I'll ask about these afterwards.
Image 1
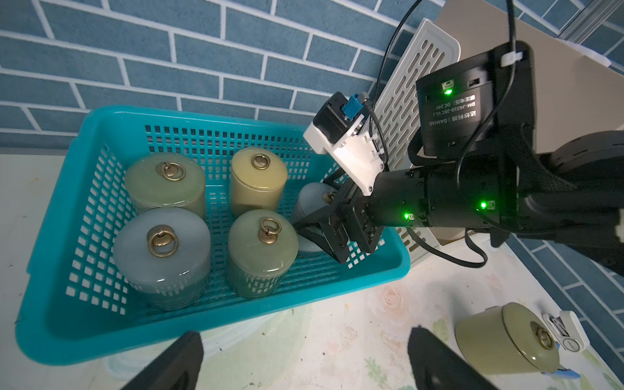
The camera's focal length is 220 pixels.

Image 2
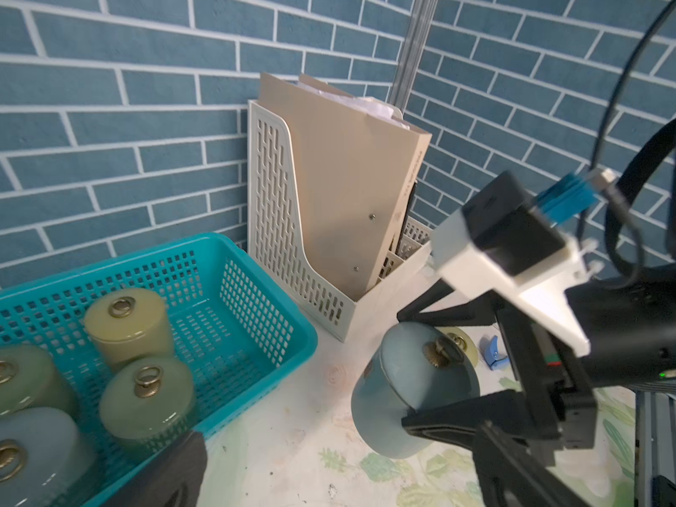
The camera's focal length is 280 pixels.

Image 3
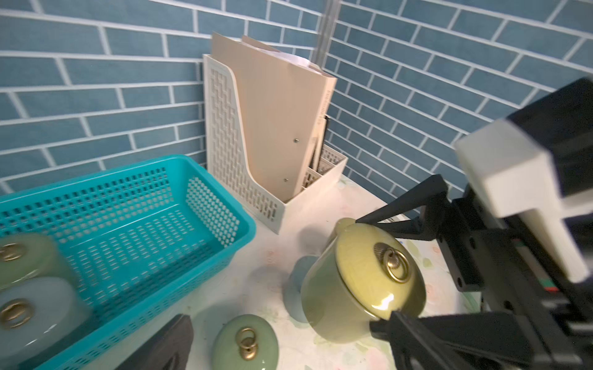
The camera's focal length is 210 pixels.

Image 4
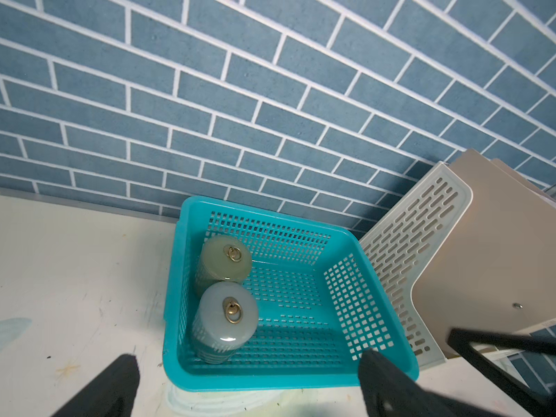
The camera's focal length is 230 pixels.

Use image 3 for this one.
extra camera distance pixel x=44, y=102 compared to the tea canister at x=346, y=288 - 18.0 centimetres
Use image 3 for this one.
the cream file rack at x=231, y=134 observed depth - 44.8 centimetres
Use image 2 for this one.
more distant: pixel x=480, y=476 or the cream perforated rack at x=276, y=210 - The cream perforated rack at x=276, y=210
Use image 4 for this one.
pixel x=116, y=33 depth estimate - 27.8 centimetres
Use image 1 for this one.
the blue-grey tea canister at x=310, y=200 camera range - 29.0 centimetres
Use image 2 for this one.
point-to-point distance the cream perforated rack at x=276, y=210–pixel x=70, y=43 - 27.6 centimetres
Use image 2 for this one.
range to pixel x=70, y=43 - 30.5 centimetres
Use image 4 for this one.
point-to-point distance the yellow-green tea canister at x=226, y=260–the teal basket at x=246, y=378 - 14.6 centimetres
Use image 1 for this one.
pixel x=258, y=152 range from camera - 30.8 centimetres
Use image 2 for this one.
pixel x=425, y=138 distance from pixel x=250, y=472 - 41.1 centimetres
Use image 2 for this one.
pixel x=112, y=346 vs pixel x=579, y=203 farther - Pixel x=112, y=346
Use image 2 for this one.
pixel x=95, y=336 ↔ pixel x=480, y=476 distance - 38.4 centimetres
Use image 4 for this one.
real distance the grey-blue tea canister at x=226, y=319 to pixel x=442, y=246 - 39.1 centimetres
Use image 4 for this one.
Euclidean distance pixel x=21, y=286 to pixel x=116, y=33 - 33.7 centimetres
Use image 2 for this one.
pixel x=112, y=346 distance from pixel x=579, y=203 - 41.8 centimetres
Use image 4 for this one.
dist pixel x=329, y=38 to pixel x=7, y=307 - 53.8 centimetres
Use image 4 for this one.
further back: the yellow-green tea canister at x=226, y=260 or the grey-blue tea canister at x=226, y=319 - The yellow-green tea canister
